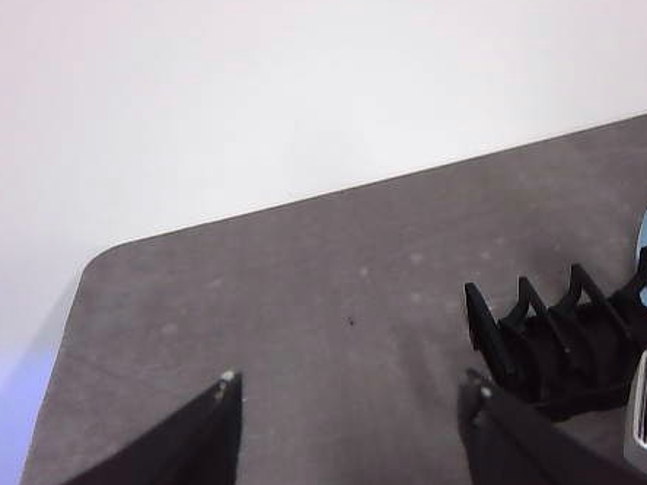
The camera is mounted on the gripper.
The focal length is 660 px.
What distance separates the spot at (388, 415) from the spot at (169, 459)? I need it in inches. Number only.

20.9

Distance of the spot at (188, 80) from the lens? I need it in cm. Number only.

83.2

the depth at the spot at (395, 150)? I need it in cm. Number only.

92.4

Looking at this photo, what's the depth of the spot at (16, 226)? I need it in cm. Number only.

91.1

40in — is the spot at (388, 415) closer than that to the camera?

yes

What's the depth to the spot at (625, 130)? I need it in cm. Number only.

90.8

